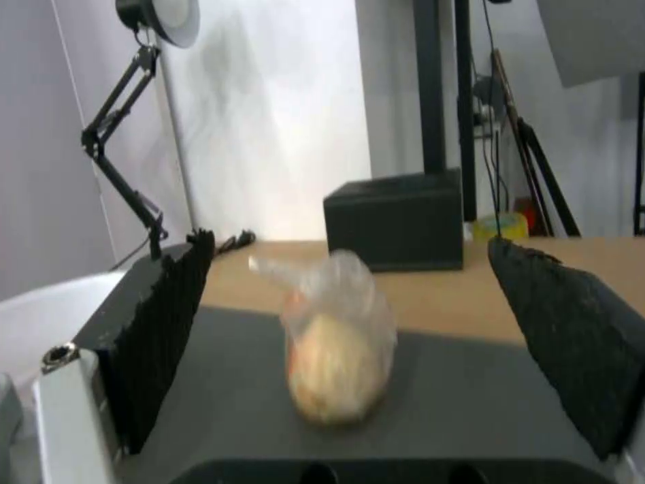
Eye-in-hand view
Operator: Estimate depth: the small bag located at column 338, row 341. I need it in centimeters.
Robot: 26.2 cm
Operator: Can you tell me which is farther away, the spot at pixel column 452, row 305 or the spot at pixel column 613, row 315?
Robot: The spot at pixel column 452, row 305
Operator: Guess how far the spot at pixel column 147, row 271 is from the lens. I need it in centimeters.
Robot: 9.2 cm
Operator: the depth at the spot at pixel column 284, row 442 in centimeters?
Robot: 27.2 cm
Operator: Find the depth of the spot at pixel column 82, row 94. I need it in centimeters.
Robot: 99.4 cm
